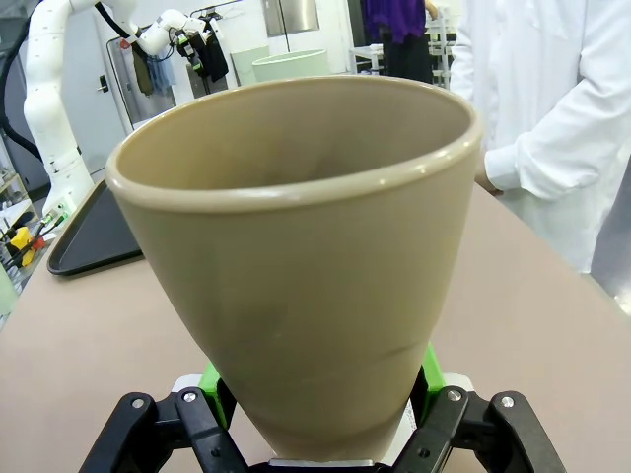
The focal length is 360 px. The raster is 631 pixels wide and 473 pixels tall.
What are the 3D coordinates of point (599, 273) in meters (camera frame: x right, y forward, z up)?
(1.395, 1.409, -0.134)

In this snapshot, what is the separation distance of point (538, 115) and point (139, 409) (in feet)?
2.007

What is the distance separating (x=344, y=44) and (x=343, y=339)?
4496mm

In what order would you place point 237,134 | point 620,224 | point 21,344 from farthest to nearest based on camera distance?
point 620,224 → point 21,344 → point 237,134

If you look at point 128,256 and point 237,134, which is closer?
point 237,134

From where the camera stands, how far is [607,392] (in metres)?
0.157

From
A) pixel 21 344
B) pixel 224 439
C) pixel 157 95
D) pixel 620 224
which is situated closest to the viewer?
pixel 224 439

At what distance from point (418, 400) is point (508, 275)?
0.191 m

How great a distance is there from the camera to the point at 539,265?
26.0cm

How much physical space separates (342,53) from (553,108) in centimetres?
404.7

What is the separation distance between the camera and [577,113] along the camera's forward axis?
0.386m

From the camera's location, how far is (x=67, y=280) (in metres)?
0.358

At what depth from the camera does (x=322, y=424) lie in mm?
92

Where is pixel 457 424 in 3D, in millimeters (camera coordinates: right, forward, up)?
(36, 82, -47)

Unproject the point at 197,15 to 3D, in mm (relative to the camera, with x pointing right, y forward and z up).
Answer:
(-1364, 3207, 2551)

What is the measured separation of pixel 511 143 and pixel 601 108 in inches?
7.38

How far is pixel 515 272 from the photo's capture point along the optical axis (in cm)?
26.0

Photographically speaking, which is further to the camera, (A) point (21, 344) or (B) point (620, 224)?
(B) point (620, 224)

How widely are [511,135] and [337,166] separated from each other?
1.784 ft

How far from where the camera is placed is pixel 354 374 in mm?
76

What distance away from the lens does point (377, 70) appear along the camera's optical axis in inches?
108.78

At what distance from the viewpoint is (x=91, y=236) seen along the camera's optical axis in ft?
1.408

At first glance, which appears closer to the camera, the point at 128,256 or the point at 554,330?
the point at 554,330
